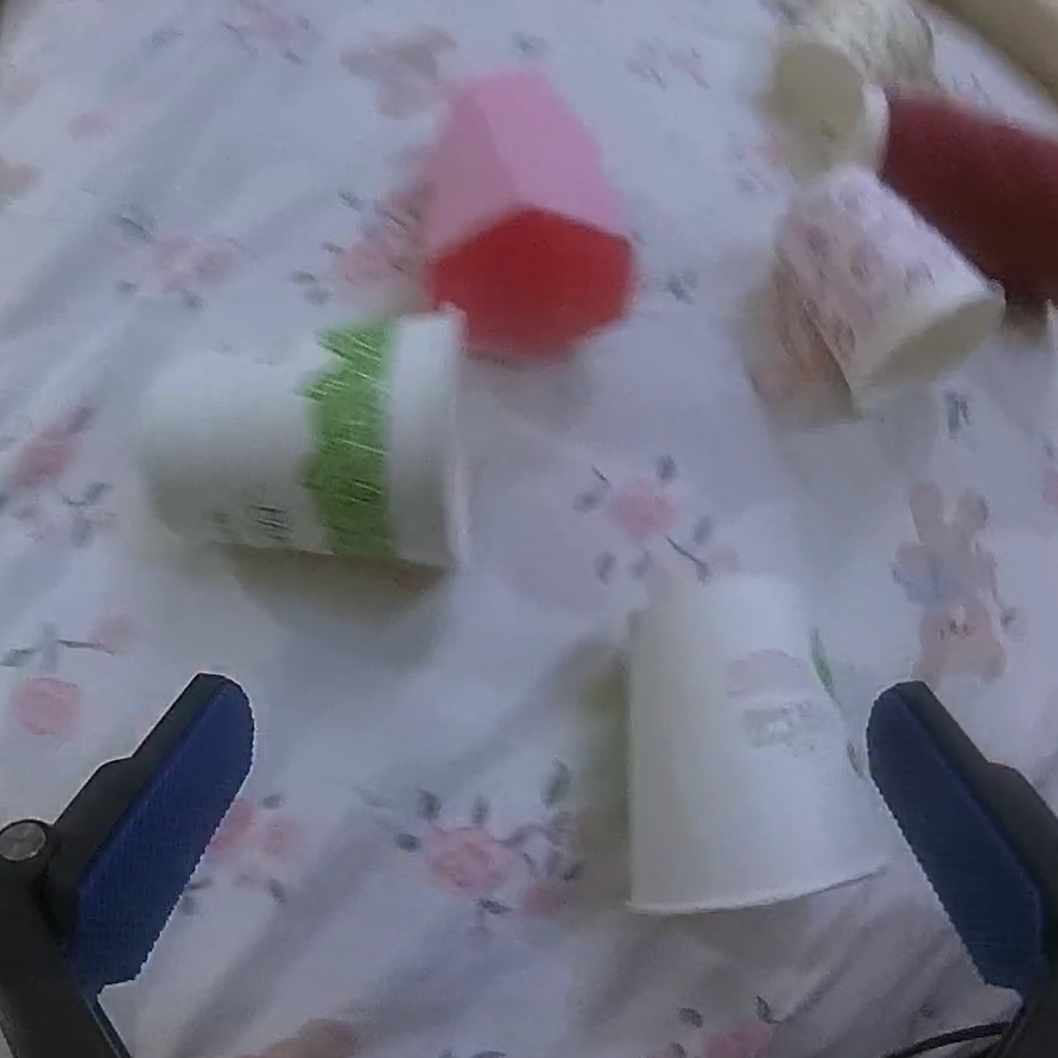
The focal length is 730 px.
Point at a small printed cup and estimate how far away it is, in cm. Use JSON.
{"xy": [318, 445], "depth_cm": 16.3}
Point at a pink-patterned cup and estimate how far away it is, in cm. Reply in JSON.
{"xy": [893, 295], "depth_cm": 21.6}
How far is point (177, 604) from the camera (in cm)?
19.4
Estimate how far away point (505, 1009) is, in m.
0.17
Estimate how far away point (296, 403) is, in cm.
16.4
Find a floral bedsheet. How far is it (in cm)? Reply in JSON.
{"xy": [405, 1008], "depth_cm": 15.9}
